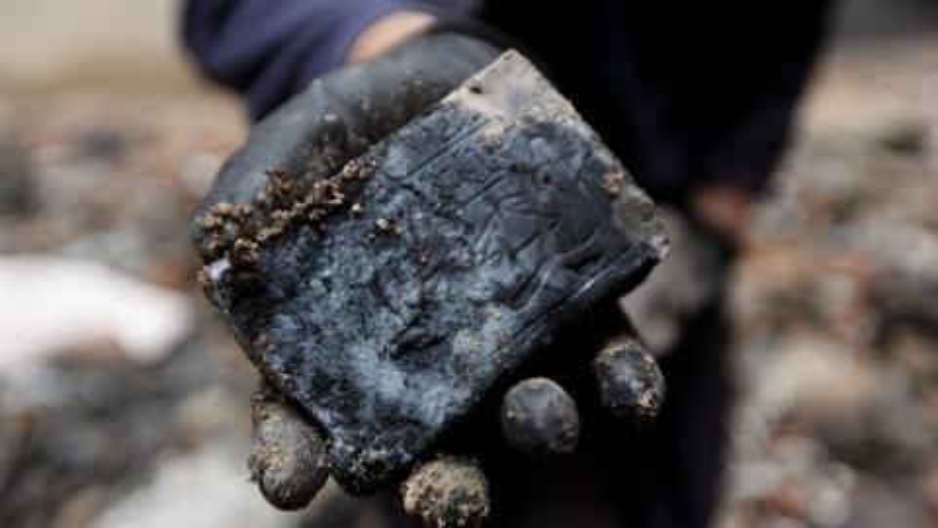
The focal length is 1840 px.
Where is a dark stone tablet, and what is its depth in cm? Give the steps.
Position in the image: (430, 266)
Edges: (266, 376), (606, 149)
Span in the image = sqrt((606 - 266)**2 + (376 - 149)**2) = 409 px
Real span ~ 11.0 cm
Distance from the camera = focal length * real span / span in the image = 1840 * 11.0 / 409 = 49.5 cm
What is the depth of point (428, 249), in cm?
49.7
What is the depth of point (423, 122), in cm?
50.4
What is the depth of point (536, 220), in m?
0.500
